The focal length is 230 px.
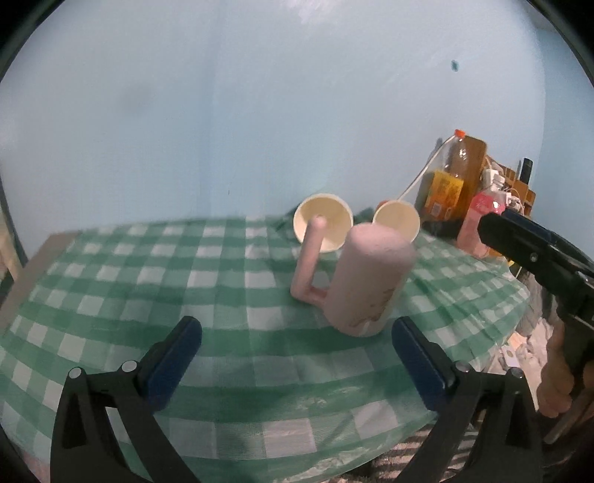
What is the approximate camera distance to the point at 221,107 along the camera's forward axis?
29.2 cm

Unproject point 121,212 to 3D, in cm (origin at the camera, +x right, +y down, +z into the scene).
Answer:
(-30.6, -6.6, 31.3)

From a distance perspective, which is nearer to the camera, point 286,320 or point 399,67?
point 286,320

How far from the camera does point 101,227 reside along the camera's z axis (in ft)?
0.99

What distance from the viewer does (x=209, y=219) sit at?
37.7cm

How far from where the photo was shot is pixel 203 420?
0.393 ft

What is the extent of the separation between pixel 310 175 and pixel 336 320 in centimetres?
28.6

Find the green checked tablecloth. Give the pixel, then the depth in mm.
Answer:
(149,282), 225 mm

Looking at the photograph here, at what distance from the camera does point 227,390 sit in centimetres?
14.5

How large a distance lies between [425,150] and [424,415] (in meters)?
0.56

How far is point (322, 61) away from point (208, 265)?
378mm

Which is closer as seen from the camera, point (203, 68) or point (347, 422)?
point (347, 422)

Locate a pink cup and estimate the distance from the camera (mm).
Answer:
[366,282], 180 mm

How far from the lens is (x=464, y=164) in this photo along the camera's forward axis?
0.42 meters

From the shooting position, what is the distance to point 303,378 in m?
0.17

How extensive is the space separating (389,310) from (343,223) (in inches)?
6.40

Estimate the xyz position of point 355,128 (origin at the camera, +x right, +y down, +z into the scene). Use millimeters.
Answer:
(114, -234, 383)

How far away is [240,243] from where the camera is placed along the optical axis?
0.33 meters

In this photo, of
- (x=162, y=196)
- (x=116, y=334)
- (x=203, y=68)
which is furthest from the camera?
(x=162, y=196)
